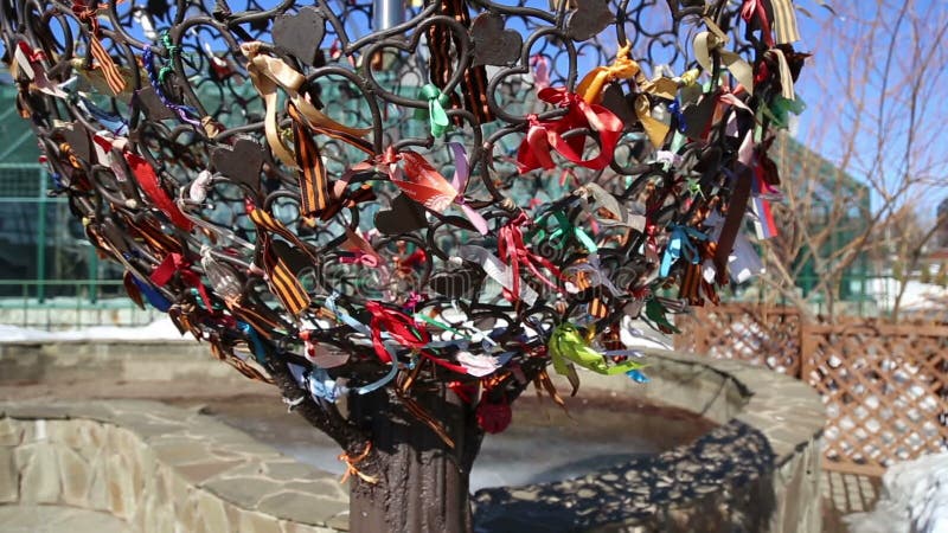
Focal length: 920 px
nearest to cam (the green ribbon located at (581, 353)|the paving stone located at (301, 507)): The green ribbon
